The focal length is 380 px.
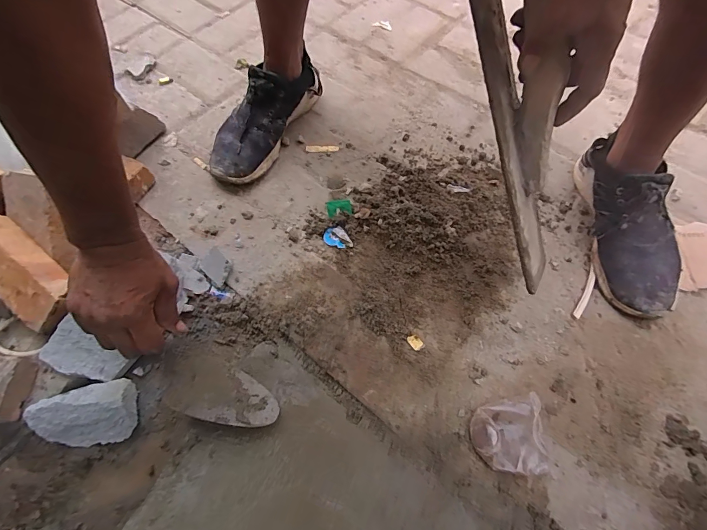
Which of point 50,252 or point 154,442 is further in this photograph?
point 50,252

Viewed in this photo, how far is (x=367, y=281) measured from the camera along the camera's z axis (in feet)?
1.86

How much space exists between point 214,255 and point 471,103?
556mm

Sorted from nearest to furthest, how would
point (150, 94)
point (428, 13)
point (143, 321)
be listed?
point (143, 321) < point (150, 94) < point (428, 13)

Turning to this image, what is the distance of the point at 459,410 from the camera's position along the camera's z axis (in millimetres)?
477

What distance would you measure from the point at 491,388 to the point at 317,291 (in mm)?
275

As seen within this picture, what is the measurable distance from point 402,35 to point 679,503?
0.93m

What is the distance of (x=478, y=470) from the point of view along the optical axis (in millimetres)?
445

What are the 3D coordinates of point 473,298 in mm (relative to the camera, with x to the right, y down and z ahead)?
(176, 49, 549)

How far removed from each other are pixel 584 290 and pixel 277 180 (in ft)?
1.70

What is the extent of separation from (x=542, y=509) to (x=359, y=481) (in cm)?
21.1

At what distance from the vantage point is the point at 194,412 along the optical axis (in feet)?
1.36

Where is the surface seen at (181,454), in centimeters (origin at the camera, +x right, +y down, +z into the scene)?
(-19.2, 21.2, 42.0)

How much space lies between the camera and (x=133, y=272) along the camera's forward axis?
391 millimetres

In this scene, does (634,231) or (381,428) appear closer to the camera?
(381,428)

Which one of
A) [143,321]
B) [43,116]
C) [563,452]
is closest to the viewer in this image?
[43,116]

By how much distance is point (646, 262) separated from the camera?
1.706 feet

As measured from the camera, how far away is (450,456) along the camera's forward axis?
0.45 metres

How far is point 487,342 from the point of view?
1.716 feet

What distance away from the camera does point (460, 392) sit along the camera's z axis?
0.49 meters

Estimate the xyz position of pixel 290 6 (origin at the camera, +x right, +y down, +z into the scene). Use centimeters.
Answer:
(-9.2, -37.6, 54.7)

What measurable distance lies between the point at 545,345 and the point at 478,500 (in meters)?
0.22
